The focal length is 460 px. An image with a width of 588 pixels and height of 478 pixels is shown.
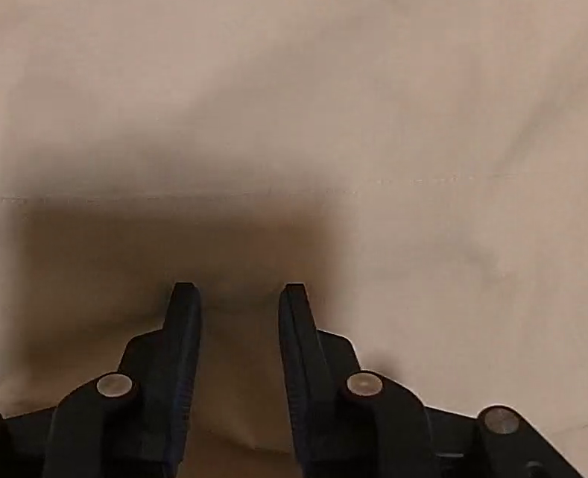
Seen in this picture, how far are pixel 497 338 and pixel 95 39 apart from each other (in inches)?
6.97

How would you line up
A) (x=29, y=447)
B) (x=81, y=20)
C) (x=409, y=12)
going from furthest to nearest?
1. (x=409, y=12)
2. (x=81, y=20)
3. (x=29, y=447)

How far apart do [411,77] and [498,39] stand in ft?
0.187

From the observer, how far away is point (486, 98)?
0.552ft

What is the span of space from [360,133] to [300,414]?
95 millimetres

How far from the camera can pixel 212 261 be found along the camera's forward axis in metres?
0.131

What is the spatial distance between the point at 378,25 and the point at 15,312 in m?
0.153

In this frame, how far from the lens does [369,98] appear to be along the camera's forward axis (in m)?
0.150

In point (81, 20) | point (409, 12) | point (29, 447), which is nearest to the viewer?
point (29, 447)

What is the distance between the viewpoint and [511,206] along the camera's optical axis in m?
0.171

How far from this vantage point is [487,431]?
0.077m

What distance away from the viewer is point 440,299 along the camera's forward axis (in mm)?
158

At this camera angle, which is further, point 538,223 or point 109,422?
point 538,223

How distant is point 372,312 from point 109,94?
106 mm

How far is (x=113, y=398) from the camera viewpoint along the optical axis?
0.254 feet

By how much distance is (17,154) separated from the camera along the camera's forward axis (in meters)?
0.108

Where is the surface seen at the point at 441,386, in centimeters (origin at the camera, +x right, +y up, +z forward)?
(5.5, -5.5, 15.7)

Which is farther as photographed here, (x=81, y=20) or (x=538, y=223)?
(x=538, y=223)

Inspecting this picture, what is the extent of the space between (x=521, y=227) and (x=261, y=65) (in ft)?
0.396

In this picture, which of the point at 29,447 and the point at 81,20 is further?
the point at 81,20

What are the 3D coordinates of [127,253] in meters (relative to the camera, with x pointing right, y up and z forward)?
(-0.046, -0.005, 0.122)

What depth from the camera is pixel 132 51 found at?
0.121 metres

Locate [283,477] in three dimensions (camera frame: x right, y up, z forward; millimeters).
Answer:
(-1, -79, 137)
